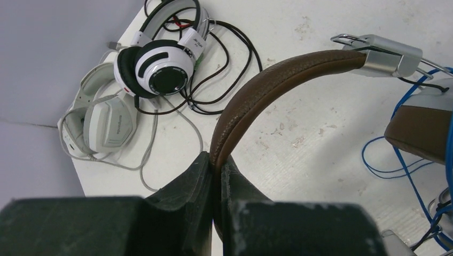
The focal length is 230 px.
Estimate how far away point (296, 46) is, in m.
0.350
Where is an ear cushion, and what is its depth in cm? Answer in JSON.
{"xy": [126, 55], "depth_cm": 39.7}
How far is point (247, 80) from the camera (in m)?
0.382
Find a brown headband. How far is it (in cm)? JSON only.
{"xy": [310, 66], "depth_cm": 11.0}
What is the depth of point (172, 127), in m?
0.449
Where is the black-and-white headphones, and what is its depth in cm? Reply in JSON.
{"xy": [155, 65], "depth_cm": 36.1}
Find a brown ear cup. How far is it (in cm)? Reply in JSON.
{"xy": [415, 133], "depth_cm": 13.2}
